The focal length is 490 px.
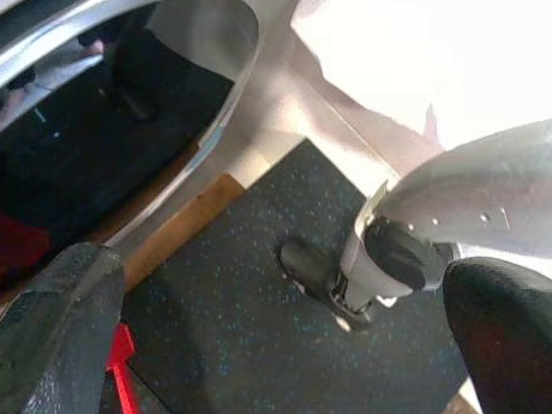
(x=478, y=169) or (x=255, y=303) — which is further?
(x=255, y=303)

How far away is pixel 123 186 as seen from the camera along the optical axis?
2.268ft

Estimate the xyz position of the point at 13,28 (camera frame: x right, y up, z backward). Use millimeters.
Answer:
(-126, 86, -225)

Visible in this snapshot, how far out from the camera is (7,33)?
0.22 meters

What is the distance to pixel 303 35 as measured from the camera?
514mm

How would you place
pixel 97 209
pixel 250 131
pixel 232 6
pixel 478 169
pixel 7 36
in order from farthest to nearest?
1. pixel 250 131
2. pixel 97 209
3. pixel 232 6
4. pixel 478 169
5. pixel 7 36

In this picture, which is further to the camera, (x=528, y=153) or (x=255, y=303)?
(x=255, y=303)

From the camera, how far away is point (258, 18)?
42.5cm

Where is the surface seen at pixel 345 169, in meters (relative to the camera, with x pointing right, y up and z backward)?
(0.122, 0.067, -0.896)

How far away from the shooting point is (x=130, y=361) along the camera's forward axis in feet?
2.24

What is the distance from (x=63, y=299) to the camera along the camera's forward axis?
0.227 feet

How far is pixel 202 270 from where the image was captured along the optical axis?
29.42 inches

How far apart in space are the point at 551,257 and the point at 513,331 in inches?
9.13

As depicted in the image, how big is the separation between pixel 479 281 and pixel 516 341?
0.052 ft

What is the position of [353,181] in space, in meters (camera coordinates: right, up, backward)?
(0.136, 0.045, -0.890)

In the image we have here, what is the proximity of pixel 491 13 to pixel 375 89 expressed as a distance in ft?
0.43

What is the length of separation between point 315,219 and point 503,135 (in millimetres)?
532

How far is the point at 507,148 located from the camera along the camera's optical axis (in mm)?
293

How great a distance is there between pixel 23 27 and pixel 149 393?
57.5cm

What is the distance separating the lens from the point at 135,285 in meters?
0.78

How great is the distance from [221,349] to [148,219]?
0.26m

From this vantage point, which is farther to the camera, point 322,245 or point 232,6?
point 322,245

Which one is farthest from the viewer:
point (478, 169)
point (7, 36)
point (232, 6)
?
point (232, 6)
